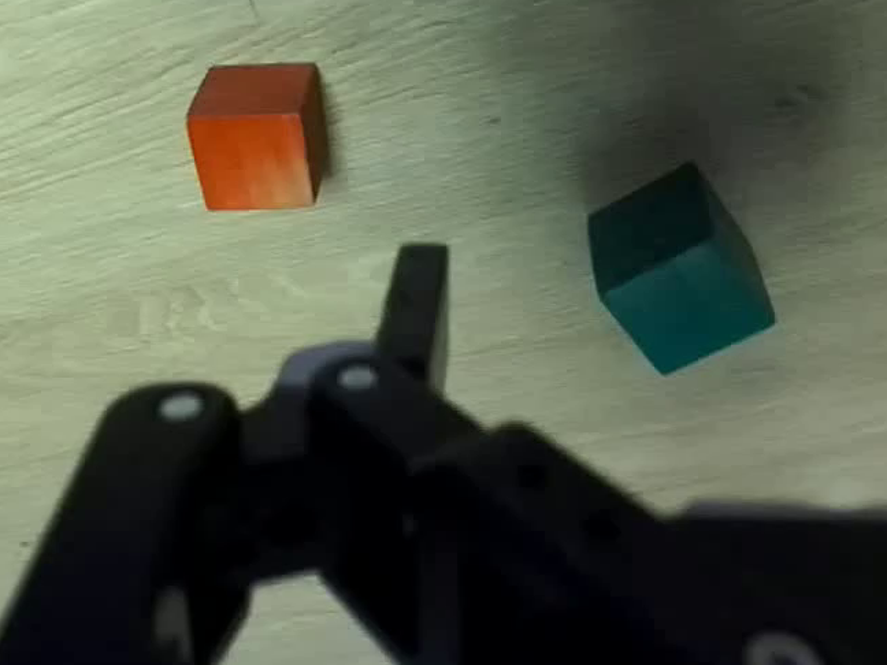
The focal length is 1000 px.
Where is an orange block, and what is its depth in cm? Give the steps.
Pixel: (255, 121)
Edges: (254, 66), (258, 208)
Apparent size = √((258 - 254)² + (208 - 66)²) = 142 px
Physical size ≈ 5.0 cm
Distance from the camera = focal length × physical size / apparent size = 1000 × 5.0 / 142 = 35.2 cm
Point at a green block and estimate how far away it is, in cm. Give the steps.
Pixel: (674, 262)
Edges: (632, 191), (716, 350)
Apparent size = √((716 - 632)² + (350 - 191)²) = 180 px
Physical size ≈ 6.8 cm
Distance from the camera = focal length × physical size / apparent size = 1000 × 6.8 / 180 = 37.8 cm
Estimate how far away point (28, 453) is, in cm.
46.3
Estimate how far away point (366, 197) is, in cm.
39.1
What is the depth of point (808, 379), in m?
0.454
